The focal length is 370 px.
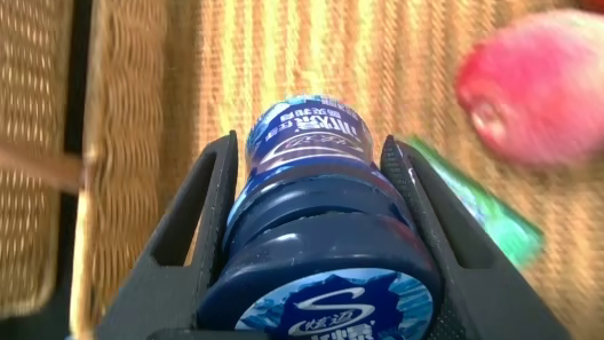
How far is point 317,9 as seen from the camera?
24.3cm

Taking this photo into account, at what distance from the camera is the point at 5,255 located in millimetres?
215

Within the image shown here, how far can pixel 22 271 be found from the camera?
23.0 cm

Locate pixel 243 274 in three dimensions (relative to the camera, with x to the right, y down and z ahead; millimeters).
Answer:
(-10, 18, 63)

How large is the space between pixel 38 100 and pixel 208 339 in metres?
0.25

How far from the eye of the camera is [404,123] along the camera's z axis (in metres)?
0.23

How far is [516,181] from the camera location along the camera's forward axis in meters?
0.22

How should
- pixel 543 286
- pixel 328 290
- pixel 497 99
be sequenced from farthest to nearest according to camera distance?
pixel 543 286 > pixel 497 99 > pixel 328 290

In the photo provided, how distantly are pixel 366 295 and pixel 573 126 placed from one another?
13.8 cm

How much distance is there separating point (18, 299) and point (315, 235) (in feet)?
0.85

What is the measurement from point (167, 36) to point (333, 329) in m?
0.24

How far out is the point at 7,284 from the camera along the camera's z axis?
219 millimetres

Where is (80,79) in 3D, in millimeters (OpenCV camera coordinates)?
(-168, -68, 270)

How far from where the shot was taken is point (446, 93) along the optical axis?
22.8 cm

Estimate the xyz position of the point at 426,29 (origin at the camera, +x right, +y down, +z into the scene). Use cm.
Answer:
(7.7, -8.7, 23.3)

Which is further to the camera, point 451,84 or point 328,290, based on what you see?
point 451,84

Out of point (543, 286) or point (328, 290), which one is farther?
point (543, 286)

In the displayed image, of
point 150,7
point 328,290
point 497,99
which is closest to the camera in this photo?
point 328,290

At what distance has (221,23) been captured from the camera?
251 millimetres

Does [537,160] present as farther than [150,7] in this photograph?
No

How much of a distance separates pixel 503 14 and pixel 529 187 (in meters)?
0.10

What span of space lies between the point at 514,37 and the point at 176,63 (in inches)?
7.87

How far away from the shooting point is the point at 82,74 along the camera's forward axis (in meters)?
0.27
